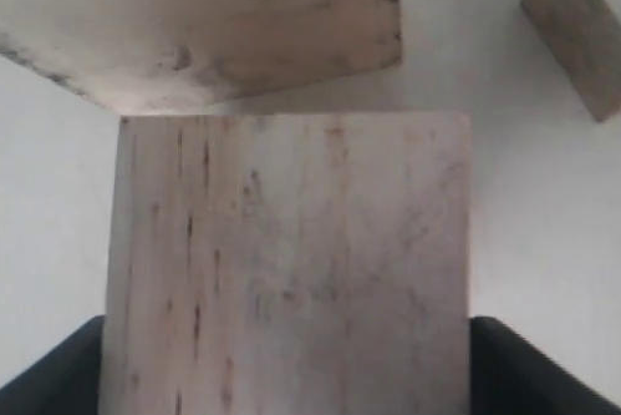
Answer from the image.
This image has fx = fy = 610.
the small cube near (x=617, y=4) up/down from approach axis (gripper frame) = Up: 7 cm
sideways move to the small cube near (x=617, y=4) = Right: 6 cm
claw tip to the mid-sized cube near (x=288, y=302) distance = 3 cm
